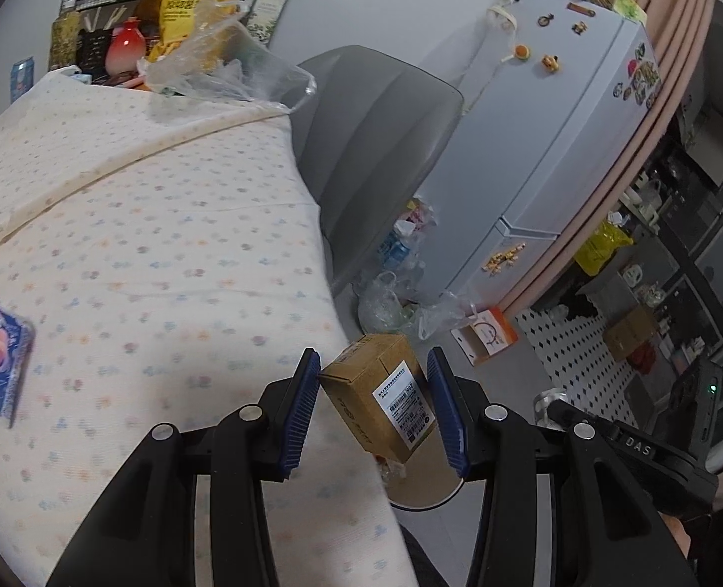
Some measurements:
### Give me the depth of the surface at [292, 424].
8 centimetres or so.

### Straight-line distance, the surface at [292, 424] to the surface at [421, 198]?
It's about 123 centimetres.

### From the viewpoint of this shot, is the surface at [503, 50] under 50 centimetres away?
No.

